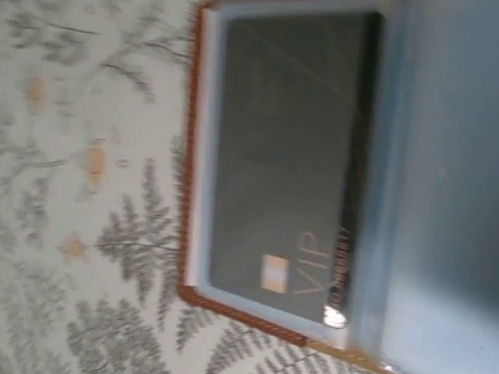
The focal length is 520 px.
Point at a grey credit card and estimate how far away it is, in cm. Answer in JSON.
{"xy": [298, 70], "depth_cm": 14.4}
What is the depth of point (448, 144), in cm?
12.1
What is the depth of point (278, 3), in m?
0.148
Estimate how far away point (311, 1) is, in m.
0.141
